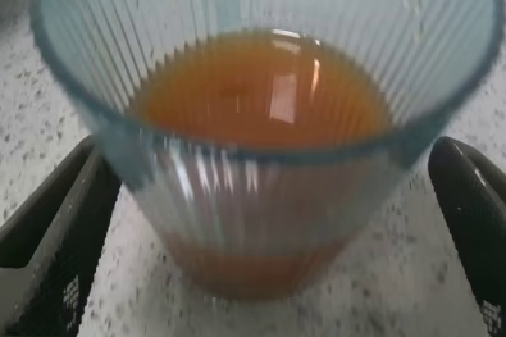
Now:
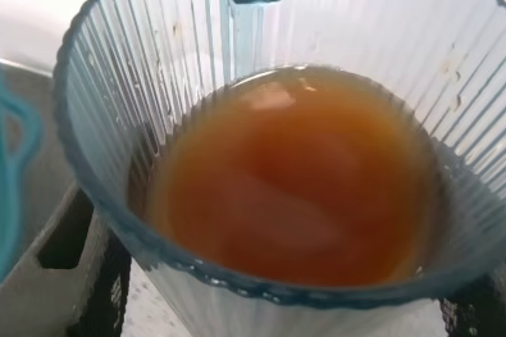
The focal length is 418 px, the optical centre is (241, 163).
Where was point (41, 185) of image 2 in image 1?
out of view
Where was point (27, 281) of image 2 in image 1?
on the gripper
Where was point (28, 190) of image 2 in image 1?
out of view
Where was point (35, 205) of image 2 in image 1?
out of view
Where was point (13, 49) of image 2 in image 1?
out of view
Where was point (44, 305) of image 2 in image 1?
on the gripper
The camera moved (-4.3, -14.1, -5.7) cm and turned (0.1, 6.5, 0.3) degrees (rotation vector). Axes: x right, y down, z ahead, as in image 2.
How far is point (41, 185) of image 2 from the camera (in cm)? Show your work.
Match in image 1: out of view, so can't triangulate
Depth ≈ 29.6 cm
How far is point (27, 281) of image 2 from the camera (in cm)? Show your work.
Match in image 1: it moves with the camera, so can't triangulate
Depth ≈ 7.4 cm
